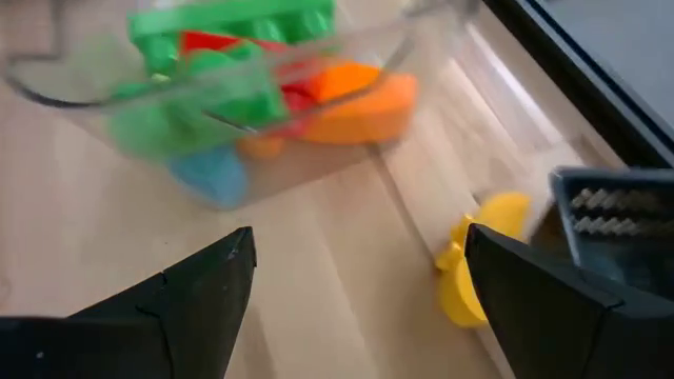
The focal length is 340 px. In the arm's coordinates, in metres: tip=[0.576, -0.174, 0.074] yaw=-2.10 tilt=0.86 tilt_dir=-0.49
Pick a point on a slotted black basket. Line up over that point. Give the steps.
Slotted black basket: pixel (614, 203)
Going straight down, the gripper lands at: (363, 290)
Error right in the image ≈ 0.113 m
Error up in the image ≈ 0.029 m
Image right, in the arm's axes = (cos(yaw), sin(yaw)) = (cos(-2.10), sin(-2.10)) = (-0.505, -0.863)
Image up, in the arm's axes = (-sin(yaw), cos(yaw)) = (0.863, -0.505)
Move = error right · image right + error up · image up = 0.113 · (-0.505, -0.863) + 0.029 · (0.863, -0.505) = (-0.032, -0.112) m
New position = tip + move = (0.576, -0.174) + (-0.032, -0.112) = (0.544, -0.286) m
Distance to move = √((-0.032)² + (-0.112)²) = 0.116 m
Lined up before the move (within 0.02 m)? 0.116 ≥ 0.02, so no
